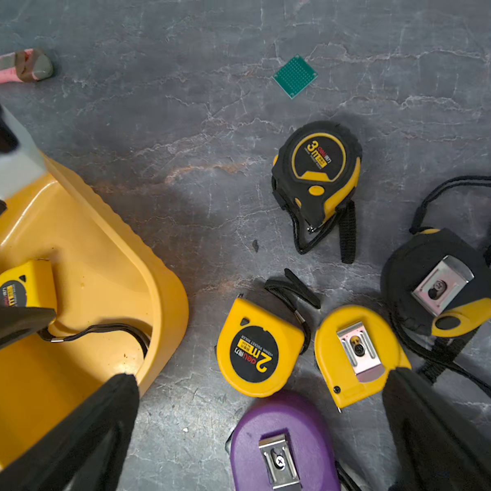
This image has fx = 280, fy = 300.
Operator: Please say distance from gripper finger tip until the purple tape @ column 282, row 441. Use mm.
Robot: 113 mm
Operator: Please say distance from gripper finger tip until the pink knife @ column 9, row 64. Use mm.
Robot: 445 mm
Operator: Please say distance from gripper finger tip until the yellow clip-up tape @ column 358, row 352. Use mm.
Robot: 113 mm
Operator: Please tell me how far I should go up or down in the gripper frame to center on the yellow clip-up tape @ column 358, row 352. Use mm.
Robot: down by 59 mm
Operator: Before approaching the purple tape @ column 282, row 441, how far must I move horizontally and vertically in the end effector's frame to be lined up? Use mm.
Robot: right by 13 mm, down by 104 mm
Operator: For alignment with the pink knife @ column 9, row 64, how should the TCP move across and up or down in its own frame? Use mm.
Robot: left by 299 mm, up by 114 mm
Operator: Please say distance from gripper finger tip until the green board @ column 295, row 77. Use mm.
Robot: 246 mm
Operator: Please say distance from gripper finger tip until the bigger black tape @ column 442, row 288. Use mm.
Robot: 137 mm
